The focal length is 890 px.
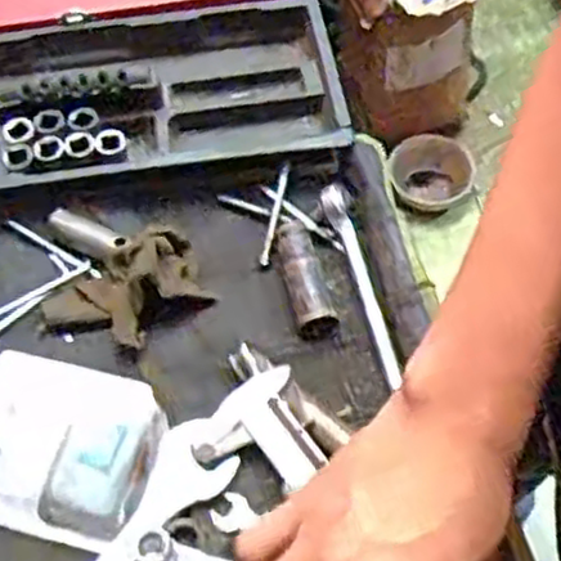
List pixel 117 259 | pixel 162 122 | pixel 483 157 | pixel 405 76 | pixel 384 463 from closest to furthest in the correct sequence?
pixel 384 463
pixel 117 259
pixel 162 122
pixel 405 76
pixel 483 157

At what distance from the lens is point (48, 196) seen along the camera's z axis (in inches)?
24.08

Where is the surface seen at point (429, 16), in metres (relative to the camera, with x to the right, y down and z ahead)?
(0.223, -0.395, 1.306)

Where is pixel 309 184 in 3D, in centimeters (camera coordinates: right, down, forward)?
(2.1, -6.8, 62.8)

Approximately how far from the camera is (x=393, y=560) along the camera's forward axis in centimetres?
38.9

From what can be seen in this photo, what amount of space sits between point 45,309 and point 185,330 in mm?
94

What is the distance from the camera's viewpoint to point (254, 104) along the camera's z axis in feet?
2.195

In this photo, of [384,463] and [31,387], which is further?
[31,387]

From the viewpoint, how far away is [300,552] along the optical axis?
41.3 centimetres

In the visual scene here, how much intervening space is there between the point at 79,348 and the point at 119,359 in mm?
29

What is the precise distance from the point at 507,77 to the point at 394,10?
0.445 m

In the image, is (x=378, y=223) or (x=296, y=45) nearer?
(x=378, y=223)

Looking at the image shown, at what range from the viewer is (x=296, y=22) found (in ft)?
2.271

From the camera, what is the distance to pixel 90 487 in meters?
0.513

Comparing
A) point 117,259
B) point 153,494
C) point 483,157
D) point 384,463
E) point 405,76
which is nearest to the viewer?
point 384,463

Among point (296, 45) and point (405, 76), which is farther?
point (405, 76)

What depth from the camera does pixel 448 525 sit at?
15.34 inches

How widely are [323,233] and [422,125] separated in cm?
100.5

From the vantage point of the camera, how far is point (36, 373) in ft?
1.851

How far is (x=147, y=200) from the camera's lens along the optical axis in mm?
621

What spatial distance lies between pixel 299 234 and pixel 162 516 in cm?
20.0

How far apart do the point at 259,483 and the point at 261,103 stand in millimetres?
290

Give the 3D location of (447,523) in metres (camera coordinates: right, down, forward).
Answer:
(0.070, 0.102, 0.390)
